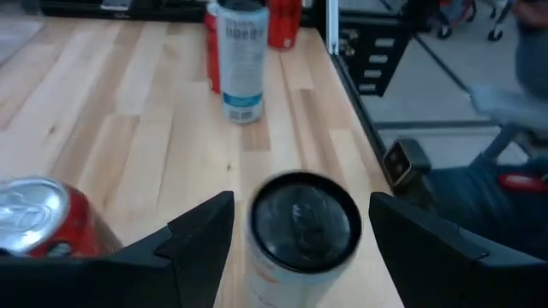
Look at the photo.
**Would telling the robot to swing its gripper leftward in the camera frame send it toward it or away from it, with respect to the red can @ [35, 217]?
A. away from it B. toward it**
B.

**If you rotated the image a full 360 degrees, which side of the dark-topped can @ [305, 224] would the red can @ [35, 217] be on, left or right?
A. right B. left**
B.

